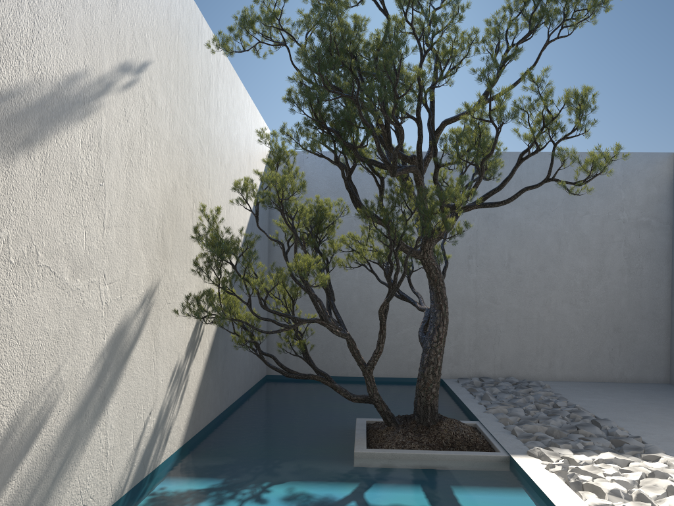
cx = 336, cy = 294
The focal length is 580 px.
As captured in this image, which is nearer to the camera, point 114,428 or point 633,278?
point 114,428

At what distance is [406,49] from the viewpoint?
2848 mm

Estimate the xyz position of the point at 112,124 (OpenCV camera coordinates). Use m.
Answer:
(-1.05, -0.80, 2.73)

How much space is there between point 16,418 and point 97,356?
617 millimetres

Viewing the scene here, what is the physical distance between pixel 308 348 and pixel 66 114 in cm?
509

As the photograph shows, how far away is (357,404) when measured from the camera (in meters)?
5.63

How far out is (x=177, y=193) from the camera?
3.67 metres

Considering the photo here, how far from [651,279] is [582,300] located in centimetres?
84

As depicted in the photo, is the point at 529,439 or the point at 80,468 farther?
the point at 529,439

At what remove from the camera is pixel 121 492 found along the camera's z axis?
9.47ft

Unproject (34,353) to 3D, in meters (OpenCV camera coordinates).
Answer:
(-1.09, 0.21, 2.11)

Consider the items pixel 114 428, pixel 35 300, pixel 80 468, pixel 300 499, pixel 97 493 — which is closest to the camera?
pixel 35 300

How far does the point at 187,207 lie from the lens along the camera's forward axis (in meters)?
3.89

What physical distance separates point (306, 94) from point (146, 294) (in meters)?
1.45

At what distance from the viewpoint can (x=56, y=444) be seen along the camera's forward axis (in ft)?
7.45

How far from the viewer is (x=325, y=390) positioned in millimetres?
6394

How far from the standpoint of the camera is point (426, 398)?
13.4 ft

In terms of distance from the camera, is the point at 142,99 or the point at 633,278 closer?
the point at 142,99

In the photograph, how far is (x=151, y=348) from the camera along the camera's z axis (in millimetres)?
3268

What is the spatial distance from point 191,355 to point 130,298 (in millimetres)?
1128

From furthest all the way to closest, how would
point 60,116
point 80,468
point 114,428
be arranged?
point 114,428, point 80,468, point 60,116

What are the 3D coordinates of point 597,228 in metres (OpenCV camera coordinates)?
(3.12, -0.80, 6.98)

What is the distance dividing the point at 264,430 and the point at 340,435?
596 millimetres
